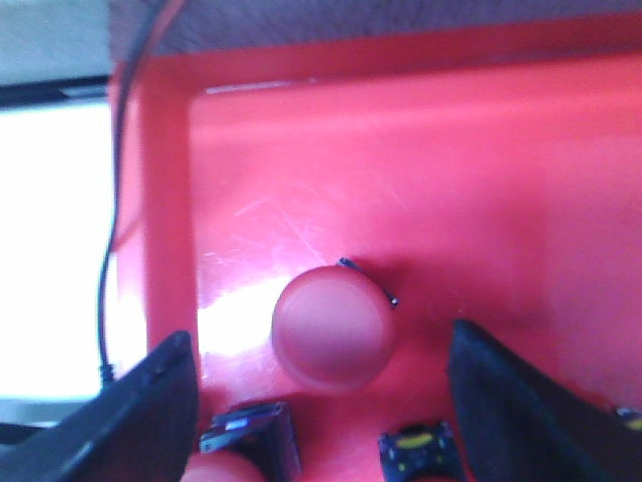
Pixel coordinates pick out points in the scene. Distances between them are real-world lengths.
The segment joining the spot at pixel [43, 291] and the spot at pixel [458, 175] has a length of two hundred three millimetres.
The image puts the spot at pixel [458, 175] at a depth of two hundred twenty-two millimetres.
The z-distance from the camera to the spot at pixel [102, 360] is two hundred twenty-four millimetres.
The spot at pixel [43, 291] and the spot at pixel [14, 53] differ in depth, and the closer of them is the spot at pixel [14, 53].
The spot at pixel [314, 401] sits two hundred twenty-one millimetres from the camera.
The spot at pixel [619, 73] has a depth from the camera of two hundred nineteen millimetres.
